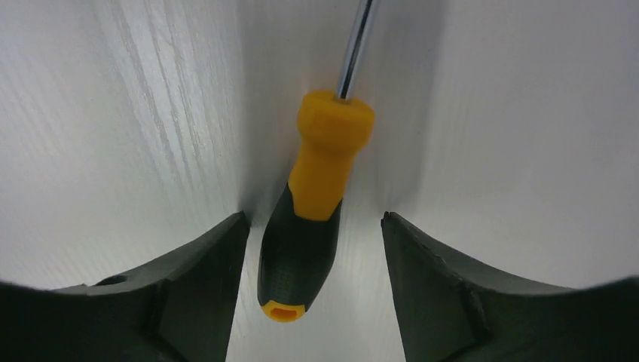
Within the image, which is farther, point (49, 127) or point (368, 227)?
point (368, 227)

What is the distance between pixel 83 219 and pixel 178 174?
55mm

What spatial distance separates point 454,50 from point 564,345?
104 mm

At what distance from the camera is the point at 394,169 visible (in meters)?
0.146

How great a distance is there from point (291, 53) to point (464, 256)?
0.087 metres

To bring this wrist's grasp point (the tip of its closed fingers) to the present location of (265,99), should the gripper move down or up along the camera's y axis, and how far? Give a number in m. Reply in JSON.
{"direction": "up", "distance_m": 0.048}

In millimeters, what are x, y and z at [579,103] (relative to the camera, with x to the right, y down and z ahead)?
(108, -32, 133)

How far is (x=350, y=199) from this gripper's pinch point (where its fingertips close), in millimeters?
19

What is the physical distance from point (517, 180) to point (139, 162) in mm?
171

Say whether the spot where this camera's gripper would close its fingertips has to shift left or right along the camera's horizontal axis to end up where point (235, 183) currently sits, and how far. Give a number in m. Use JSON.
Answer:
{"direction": "left", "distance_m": 0.035}

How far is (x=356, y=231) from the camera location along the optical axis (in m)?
0.165

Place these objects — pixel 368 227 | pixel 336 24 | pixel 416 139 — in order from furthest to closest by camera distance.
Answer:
pixel 368 227 → pixel 416 139 → pixel 336 24

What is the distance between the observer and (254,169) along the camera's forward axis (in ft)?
0.465

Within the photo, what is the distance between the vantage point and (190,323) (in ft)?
0.272

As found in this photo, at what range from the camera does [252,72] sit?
4.68 inches

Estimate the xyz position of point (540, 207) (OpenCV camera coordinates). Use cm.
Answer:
(11.3, 1.3, 16.3)

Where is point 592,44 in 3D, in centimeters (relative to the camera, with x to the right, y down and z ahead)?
(10.2, -5.1, 12.0)

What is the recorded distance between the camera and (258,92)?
123 millimetres

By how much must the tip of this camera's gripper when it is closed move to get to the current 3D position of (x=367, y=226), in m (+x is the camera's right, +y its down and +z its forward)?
(0.026, 0.006, 0.014)

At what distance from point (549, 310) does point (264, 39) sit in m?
0.109

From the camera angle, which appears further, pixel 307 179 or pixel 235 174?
pixel 235 174

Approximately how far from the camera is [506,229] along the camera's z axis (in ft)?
0.560

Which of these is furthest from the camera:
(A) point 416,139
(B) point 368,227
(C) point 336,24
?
(B) point 368,227

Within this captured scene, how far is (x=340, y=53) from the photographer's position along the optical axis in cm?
11.7

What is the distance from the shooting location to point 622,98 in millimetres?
133

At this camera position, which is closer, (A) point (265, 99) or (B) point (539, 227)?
(A) point (265, 99)

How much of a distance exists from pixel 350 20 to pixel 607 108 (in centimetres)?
11.5
